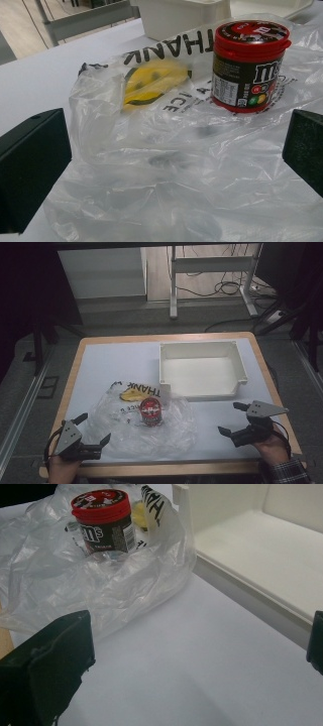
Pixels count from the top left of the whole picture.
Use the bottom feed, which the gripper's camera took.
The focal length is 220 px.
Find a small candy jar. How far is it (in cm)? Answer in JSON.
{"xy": [104, 521], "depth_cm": 23.7}
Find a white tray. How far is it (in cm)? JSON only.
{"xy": [291, 550], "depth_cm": 29.1}
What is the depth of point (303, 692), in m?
0.162
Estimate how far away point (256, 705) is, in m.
0.156
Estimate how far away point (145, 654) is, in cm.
18.6
